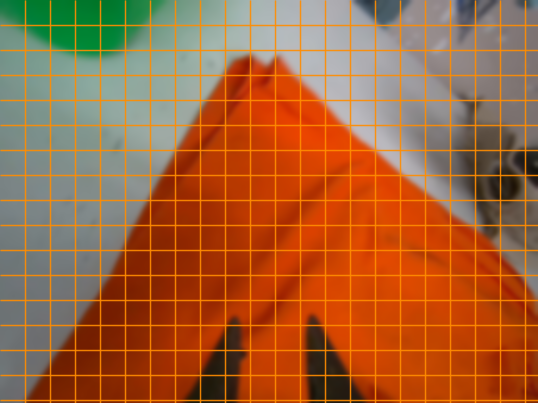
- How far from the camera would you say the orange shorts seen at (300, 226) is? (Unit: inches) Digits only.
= 8.1
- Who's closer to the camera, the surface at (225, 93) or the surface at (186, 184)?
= surface at (186, 184)
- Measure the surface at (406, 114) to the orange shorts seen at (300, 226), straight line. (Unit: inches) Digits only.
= 11.4
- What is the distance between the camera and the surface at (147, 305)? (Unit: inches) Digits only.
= 5.7
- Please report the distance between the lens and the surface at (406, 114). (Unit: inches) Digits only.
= 14.1
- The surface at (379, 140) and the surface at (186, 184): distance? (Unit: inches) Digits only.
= 10.3
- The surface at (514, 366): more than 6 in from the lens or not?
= Yes.
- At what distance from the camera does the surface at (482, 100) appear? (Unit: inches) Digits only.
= 18.4
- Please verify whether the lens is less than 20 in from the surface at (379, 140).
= Yes.
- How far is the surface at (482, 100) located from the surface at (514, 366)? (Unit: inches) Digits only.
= 18.1
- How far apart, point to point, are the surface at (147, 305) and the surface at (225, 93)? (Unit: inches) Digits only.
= 6.6
